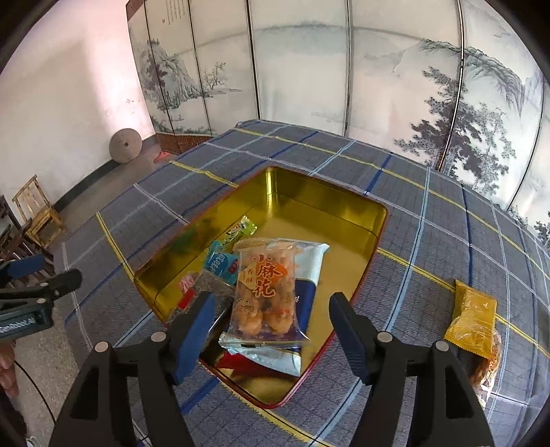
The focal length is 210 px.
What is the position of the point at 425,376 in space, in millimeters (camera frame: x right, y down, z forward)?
(56, 50, 48)

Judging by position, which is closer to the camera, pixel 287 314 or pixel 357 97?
pixel 287 314

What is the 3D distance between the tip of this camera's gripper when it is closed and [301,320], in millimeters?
27

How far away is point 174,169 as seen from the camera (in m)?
0.418

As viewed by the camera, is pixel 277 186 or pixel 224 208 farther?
pixel 277 186

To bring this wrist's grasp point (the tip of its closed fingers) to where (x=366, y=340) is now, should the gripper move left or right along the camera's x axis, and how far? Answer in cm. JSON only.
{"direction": "right", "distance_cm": 3.6}

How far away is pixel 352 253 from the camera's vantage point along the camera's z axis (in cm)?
23.7

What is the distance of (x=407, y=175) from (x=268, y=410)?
1.489 feet

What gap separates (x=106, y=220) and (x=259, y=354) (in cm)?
38.2

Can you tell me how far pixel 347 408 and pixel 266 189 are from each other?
11.25 inches

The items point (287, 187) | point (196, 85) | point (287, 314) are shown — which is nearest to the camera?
point (287, 314)

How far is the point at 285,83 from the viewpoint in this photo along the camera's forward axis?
0.851 metres

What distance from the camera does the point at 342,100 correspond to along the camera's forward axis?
79.4 cm

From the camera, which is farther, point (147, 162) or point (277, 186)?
point (147, 162)

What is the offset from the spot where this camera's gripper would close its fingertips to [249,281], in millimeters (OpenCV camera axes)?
(-16, -7, 12)

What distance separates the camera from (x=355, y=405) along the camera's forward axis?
0.126 m

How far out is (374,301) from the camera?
0.194m

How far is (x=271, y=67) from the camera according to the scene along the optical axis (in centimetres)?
81.1

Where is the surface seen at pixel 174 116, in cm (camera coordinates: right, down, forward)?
(-81.8, -103.1, 144.9)

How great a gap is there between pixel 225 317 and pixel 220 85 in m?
1.374

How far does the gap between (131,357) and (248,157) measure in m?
0.419

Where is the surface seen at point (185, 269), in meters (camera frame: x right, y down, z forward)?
(-0.100, 0.037, 0.232)

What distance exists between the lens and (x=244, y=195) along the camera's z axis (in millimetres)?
270

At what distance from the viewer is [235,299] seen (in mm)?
135

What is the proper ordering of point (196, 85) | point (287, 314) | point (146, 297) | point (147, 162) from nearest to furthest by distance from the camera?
point (287, 314)
point (146, 297)
point (196, 85)
point (147, 162)

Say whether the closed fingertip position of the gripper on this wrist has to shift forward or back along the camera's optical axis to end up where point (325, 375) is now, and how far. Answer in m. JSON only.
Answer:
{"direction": "forward", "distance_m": 0.021}

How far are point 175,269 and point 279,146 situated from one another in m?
0.361
